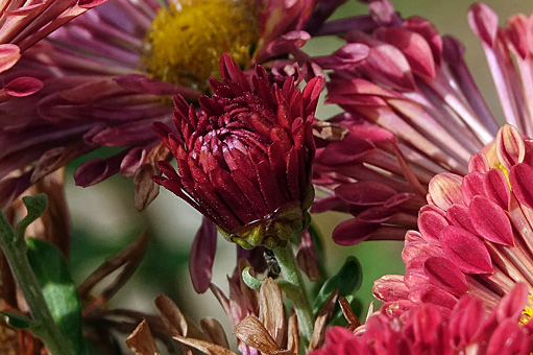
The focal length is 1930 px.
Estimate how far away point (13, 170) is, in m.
0.262
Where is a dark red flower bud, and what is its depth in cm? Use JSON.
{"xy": [246, 154], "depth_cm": 23.8}
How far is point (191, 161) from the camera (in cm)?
23.9
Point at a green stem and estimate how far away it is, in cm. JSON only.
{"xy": [23, 277], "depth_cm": 25.5}
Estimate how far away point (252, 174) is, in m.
0.240
